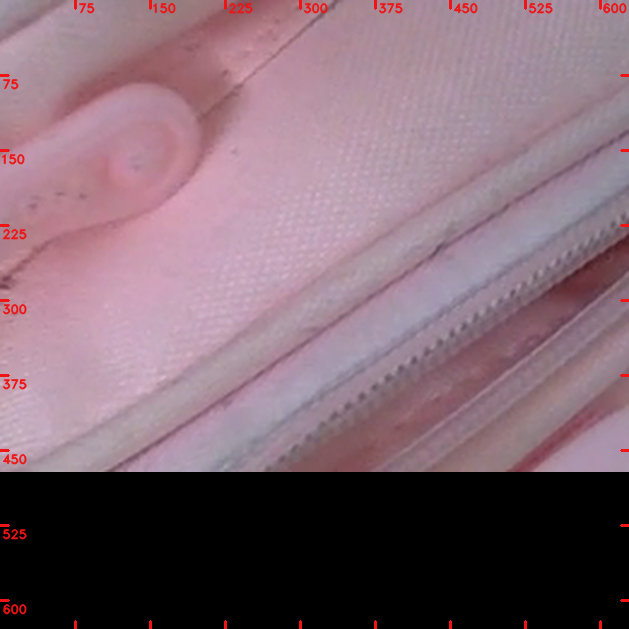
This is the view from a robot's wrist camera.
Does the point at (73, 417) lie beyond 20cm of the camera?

no

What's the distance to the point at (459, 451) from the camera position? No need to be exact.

10cm

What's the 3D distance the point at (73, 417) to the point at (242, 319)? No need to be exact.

2cm

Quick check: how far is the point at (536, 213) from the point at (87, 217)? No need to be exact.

5cm

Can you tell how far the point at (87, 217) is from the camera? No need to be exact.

10cm

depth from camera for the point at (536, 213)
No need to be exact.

10cm

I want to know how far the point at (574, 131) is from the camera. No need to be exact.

10cm

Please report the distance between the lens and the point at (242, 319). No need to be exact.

9cm

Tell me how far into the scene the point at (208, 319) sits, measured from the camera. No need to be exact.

9cm

